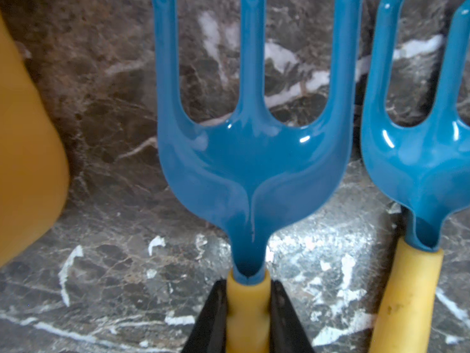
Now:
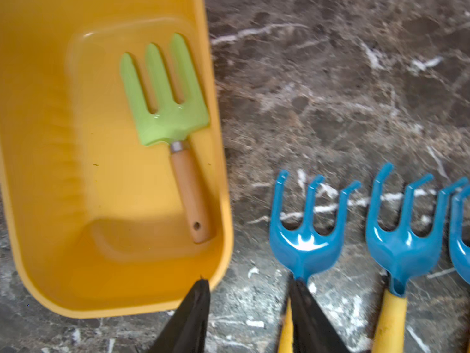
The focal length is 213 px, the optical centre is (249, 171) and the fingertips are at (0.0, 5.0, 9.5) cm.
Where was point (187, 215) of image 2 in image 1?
out of view
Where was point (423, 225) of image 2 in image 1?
out of view
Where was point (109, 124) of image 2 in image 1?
out of view
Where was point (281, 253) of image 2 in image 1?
[200, 195]
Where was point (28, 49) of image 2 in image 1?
out of view
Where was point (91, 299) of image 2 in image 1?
out of view
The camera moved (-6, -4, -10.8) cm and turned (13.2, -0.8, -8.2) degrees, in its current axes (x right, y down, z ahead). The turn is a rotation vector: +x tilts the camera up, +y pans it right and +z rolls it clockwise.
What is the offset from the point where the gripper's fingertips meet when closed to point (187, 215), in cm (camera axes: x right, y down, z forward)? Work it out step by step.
In image 1: out of view, so can't triangulate
Estimated depth ≈ 18.4 cm
Right of the camera ≈ -5.4 cm
Down from the camera ≈ 3.6 cm
From the fingertips = (right, down, depth) - fingertips = (-5.4, 3.6, 18.4) - (0.0, 5.0, 9.5) = (-5.4, -1.4, 8.9) cm
Between the fingers? no
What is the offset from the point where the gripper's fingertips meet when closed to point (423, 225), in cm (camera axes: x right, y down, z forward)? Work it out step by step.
In image 1: out of view, so can't triangulate
Estimated depth ≈ 20.6 cm
Right of the camera ≈ 16.9 cm
Down from the camera ≈ 4.9 cm
From the fingertips = (right, down, depth) - fingertips = (16.9, 4.9, 20.6) - (0.0, 5.0, 9.5) = (16.9, -0.1, 11.1) cm
Between the fingers? no
